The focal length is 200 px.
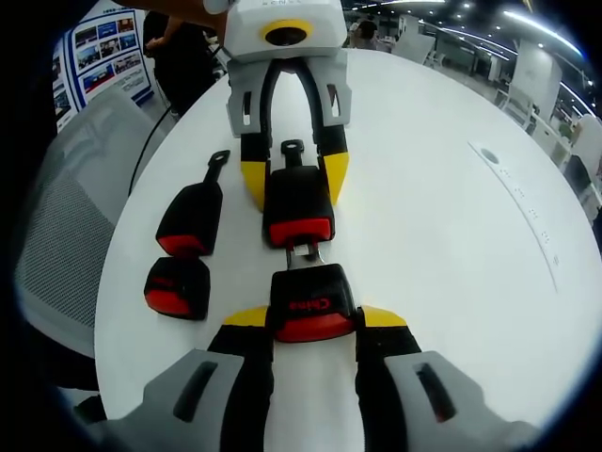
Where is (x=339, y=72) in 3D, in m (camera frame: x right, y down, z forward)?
(0.024, -0.114, 0.116)

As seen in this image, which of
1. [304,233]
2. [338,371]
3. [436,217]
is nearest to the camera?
[338,371]

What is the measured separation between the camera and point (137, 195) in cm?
22.3

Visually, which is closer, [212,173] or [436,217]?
[436,217]

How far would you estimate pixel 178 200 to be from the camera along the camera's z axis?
0.516 feet

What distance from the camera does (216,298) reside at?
0.135m

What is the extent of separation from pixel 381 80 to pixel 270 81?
0.511 metres

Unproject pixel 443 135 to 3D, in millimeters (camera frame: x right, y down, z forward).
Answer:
(239, -156, 263)

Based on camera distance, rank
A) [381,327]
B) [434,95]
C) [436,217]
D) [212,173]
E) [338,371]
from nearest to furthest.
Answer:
1. [381,327]
2. [338,371]
3. [436,217]
4. [212,173]
5. [434,95]

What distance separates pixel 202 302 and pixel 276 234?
0.074 meters

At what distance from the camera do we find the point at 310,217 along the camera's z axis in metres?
0.136

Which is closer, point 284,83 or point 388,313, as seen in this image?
point 388,313

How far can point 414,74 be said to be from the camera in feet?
1.672

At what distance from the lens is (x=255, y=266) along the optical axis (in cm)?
15.0

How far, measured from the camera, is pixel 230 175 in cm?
21.9

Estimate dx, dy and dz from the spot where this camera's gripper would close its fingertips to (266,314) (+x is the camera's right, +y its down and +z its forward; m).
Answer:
(-0.025, -0.014, -0.029)

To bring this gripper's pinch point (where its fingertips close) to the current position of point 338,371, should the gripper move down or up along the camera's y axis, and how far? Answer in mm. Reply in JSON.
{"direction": "down", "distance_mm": 33}

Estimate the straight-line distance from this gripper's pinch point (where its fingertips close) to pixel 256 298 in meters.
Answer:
0.043

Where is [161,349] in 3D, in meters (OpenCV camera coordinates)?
(-0.120, 0.103, 0.106)

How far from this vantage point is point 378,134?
256 millimetres

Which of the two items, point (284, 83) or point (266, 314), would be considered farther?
point (284, 83)

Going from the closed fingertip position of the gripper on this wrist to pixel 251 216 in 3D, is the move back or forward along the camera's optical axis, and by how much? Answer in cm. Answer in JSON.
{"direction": "forward", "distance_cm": 5.5}

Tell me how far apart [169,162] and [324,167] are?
0.887 ft

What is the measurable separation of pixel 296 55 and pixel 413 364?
0.596 feet

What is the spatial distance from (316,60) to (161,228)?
180mm

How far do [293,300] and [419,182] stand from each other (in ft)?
0.599

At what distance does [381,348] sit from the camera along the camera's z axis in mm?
65
